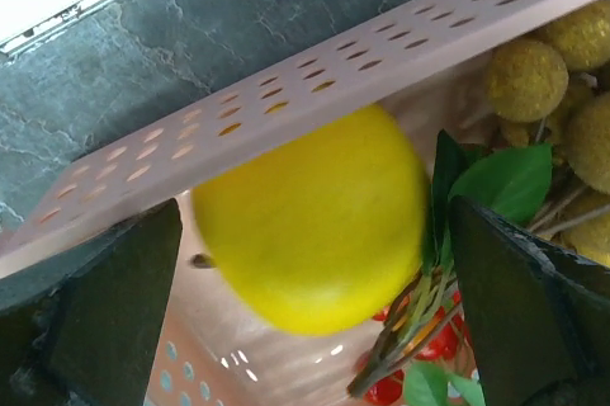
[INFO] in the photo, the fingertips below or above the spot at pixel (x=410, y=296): above
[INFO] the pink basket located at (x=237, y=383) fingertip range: 14.4 cm
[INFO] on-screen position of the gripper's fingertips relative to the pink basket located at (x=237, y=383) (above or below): above
